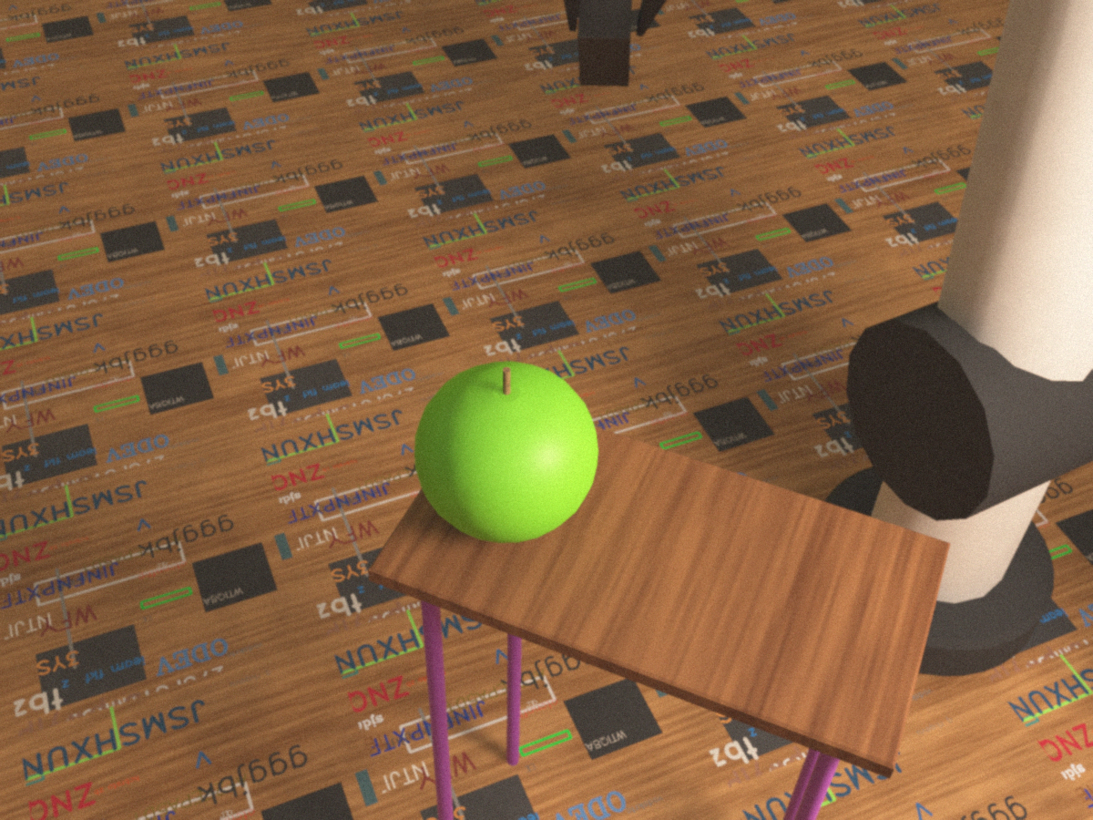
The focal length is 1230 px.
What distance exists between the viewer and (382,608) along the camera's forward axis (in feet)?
2.38

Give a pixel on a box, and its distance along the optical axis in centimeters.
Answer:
[604,42], 84.8 centimeters

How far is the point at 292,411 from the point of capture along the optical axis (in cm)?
83.1

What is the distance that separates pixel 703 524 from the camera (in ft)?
1.43

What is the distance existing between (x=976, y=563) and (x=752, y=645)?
0.32 metres

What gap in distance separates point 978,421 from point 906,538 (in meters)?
0.15

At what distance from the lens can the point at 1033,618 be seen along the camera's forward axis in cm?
69.2

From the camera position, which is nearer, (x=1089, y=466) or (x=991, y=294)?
(x=991, y=294)

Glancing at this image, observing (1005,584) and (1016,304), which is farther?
(1005,584)

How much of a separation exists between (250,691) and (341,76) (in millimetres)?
635

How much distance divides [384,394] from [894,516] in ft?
1.15

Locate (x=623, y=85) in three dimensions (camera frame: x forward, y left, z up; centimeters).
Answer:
(90.6, -5.6, 23.8)

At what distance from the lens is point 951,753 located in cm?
67.0

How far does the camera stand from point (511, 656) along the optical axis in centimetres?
58.1

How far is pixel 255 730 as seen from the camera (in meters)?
0.67

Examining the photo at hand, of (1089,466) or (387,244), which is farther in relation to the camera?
(387,244)

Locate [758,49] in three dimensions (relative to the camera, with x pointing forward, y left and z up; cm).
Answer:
(117.3, -20.1, 34.2)

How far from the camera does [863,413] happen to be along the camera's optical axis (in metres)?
0.65
